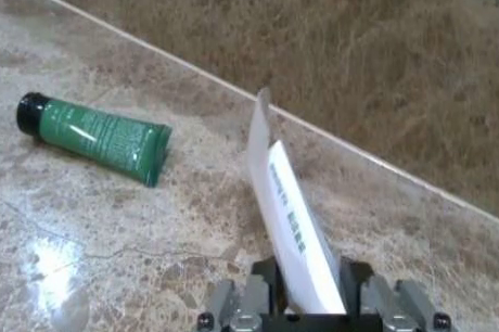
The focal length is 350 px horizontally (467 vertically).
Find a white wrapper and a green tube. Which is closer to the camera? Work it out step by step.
White wrapper: at (288, 218), depth ≈ 19.1 cm
Green tube: at (94, 133), depth ≈ 24.7 cm
Comparison: 19.1 < 24.7
Closer: white wrapper
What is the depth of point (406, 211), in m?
0.275
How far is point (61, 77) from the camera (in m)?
0.302
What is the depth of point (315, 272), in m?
0.177
